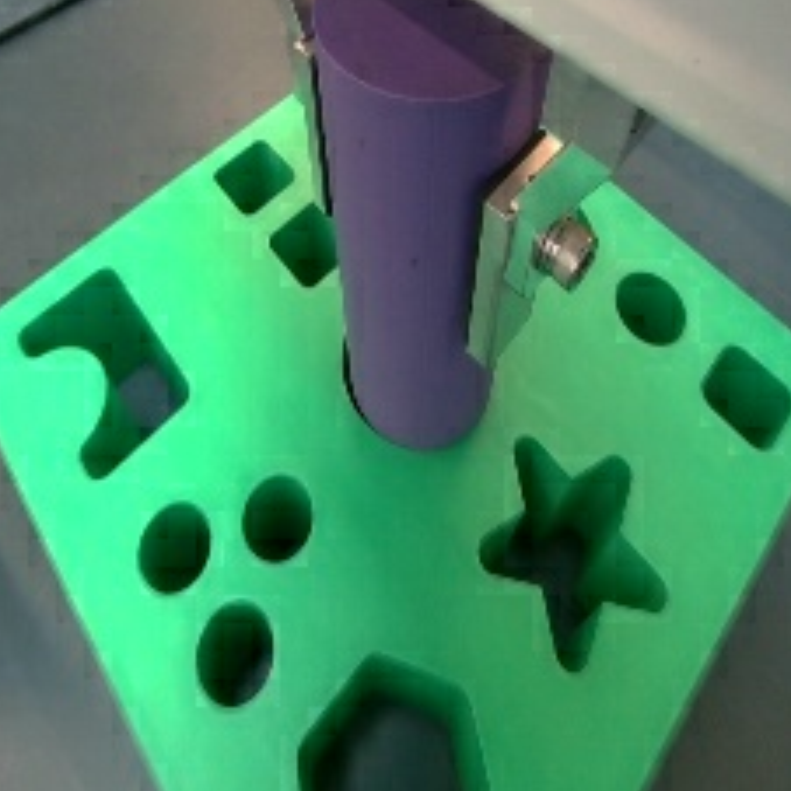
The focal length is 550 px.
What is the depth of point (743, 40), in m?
0.063
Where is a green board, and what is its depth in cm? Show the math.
Location: (246, 565)
Edges: (6, 306), (707, 656)
Apparent size = sqrt((707 - 6)^2 + (656 - 306)^2) = 784 px
Real size ≈ 25.3 cm
Distance = focal length * real size / apparent size = 550 * 25.3 / 784 = 17.7 cm
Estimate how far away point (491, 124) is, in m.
0.104
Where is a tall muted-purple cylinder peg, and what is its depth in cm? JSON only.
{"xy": [425, 92], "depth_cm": 9.9}
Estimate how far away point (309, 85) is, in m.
0.131
